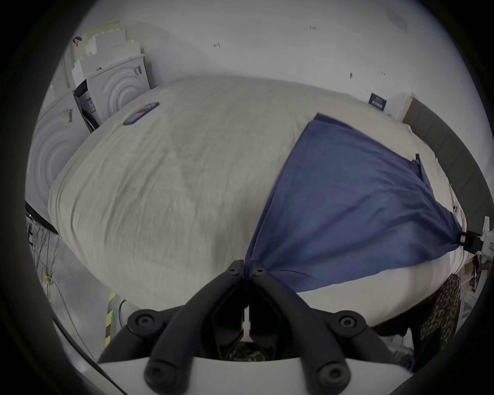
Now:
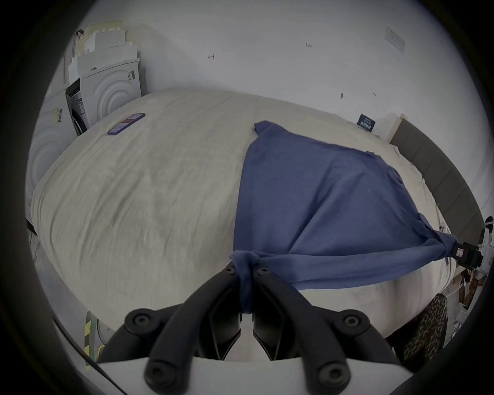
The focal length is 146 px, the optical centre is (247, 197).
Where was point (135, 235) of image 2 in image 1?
[164, 203]
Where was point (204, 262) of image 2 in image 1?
[235, 220]
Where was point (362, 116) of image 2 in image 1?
[373, 95]
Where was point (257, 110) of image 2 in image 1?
[270, 91]
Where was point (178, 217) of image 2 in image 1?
[207, 183]
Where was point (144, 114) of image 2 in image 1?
[158, 103]
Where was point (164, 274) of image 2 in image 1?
[195, 236]
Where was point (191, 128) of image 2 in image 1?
[208, 109]
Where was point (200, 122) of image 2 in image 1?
[216, 104]
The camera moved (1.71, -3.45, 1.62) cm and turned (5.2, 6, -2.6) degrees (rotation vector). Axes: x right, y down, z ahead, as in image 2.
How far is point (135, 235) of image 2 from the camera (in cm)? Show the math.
Match in image 1: (164, 203)
Lens distortion: too large to triangulate
Estimated depth: about 16.7 cm
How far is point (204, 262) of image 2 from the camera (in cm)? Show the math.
Match in image 1: (235, 220)
Lens distortion: too large to triangulate
Estimated depth: about 16.5 cm
